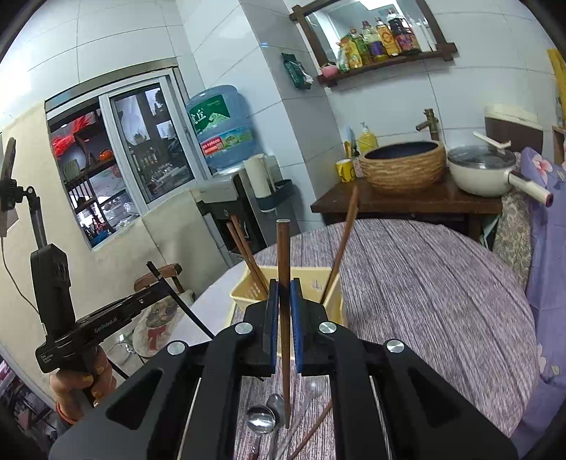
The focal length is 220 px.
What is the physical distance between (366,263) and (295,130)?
2.194ft

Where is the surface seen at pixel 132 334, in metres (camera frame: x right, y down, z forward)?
(-0.657, 0.456, 0.714)

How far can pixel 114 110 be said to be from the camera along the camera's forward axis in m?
0.738

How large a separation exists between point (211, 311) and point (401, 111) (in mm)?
1152

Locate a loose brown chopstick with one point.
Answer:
(311, 430)

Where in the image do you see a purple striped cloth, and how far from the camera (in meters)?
[425, 284], 0.351 meters

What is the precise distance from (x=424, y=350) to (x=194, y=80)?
1490 millimetres

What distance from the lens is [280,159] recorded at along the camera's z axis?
3.312 ft

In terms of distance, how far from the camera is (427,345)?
0.806ft

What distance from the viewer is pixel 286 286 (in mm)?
121

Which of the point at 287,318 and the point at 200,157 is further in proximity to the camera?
the point at 200,157

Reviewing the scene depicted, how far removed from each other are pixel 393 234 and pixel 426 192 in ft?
0.977

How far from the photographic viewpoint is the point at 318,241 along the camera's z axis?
0.647 meters

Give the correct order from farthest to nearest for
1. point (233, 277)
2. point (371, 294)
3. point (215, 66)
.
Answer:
1. point (215, 66)
2. point (233, 277)
3. point (371, 294)

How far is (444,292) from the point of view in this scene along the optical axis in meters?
0.313

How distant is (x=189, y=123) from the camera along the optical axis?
103.9 centimetres

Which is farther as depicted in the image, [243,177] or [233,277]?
[243,177]

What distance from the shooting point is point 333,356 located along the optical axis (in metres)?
0.063

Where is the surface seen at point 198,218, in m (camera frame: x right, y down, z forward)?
(-0.446, -0.063, 1.101)
